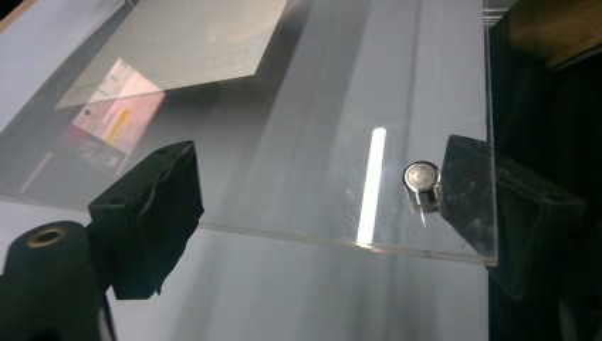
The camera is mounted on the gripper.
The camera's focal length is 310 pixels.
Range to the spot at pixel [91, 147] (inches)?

8.3 inches

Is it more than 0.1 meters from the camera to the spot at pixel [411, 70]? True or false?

true

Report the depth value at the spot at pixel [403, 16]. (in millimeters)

203 millimeters

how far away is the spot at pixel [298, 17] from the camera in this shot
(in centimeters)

23.1 centimeters

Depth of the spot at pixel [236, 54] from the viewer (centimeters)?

22.4 centimeters

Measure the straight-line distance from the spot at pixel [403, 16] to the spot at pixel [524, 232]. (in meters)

0.176 meters

